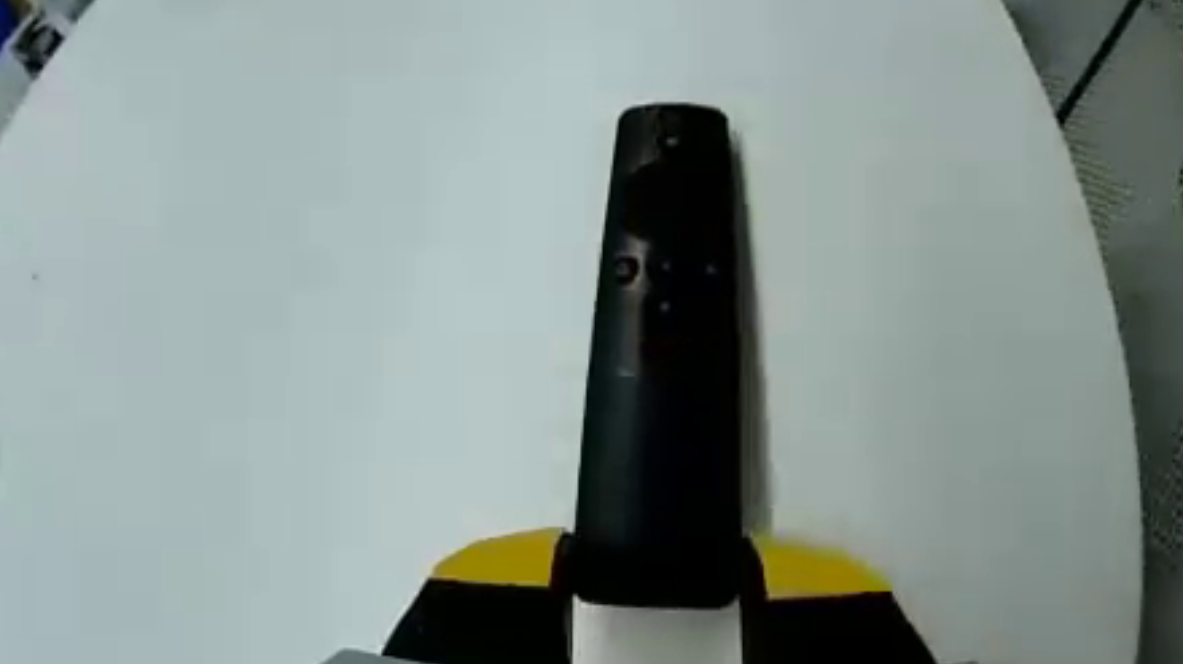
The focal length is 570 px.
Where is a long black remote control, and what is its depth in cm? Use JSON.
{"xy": [654, 541], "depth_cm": 10.8}
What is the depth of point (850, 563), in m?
0.088
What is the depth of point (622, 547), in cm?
10.8
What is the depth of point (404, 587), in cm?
13.5
